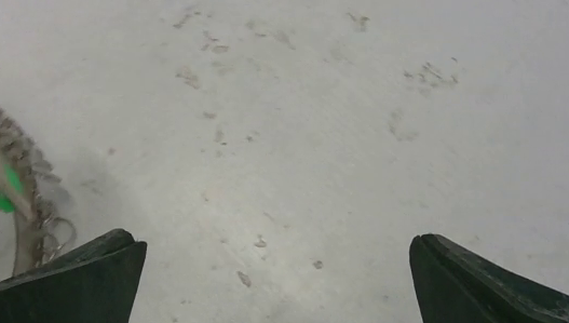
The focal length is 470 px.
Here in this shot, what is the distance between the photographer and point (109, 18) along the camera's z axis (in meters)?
0.35

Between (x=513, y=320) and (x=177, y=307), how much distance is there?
0.718ft

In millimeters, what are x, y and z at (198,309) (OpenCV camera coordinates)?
(-50, 85, 267)

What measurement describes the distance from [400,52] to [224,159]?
152mm

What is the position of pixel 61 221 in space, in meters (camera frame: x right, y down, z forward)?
(-0.138, 0.037, 0.287)

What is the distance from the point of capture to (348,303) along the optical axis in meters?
0.27

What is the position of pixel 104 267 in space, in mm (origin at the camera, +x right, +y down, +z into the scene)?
(-45, 26, 115)

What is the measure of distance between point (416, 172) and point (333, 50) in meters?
0.11

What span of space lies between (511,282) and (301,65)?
0.26 meters

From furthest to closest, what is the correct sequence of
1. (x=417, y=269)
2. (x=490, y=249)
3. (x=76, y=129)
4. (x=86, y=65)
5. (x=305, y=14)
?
(x=305, y=14)
(x=86, y=65)
(x=76, y=129)
(x=490, y=249)
(x=417, y=269)

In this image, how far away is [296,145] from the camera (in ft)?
1.03

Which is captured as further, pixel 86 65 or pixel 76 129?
pixel 86 65

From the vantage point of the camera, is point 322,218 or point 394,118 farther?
point 394,118

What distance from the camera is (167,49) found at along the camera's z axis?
1.124 feet

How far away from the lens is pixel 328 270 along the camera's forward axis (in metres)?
0.28

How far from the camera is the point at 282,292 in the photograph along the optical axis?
272mm

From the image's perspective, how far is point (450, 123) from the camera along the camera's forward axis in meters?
0.32

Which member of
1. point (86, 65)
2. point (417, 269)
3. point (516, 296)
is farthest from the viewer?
point (86, 65)

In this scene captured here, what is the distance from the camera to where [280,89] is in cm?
33.1

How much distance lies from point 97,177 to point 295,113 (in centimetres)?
13.6

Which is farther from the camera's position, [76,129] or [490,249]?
[76,129]

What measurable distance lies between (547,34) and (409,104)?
5.14 inches

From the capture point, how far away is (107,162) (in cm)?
30.4
